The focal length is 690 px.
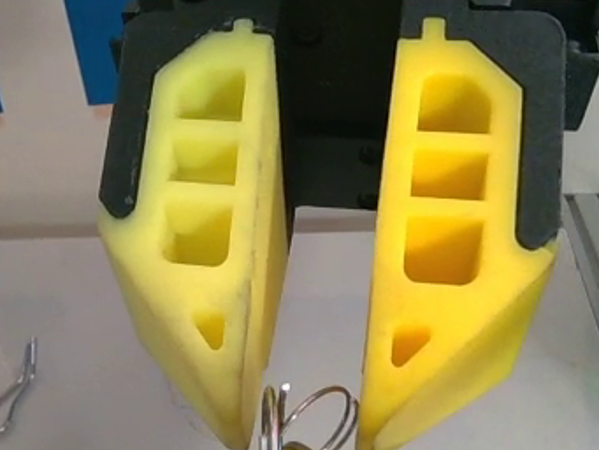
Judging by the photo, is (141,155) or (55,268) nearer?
(141,155)

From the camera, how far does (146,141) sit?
4.29 inches

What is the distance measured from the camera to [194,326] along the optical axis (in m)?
0.098

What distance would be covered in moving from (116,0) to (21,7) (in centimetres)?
11.2

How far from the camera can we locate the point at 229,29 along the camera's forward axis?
119mm

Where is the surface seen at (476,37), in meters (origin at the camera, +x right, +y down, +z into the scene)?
(0.028, -0.029, 0.111)

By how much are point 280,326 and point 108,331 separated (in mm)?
145

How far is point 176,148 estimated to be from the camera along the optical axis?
4.28 inches

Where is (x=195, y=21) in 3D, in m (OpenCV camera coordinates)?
(-0.018, -0.035, 0.119)

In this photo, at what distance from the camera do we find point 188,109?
0.374 feet

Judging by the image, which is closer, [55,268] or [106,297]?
[106,297]

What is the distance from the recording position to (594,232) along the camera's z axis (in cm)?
62.8

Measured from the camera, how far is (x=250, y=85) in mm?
111

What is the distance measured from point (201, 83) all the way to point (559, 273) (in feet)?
1.691

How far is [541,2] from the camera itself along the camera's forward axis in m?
0.136

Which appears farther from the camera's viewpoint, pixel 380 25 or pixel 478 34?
pixel 380 25

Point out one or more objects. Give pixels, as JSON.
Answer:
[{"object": "keyring", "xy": [274, 435]}]

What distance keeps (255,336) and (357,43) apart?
0.213 ft
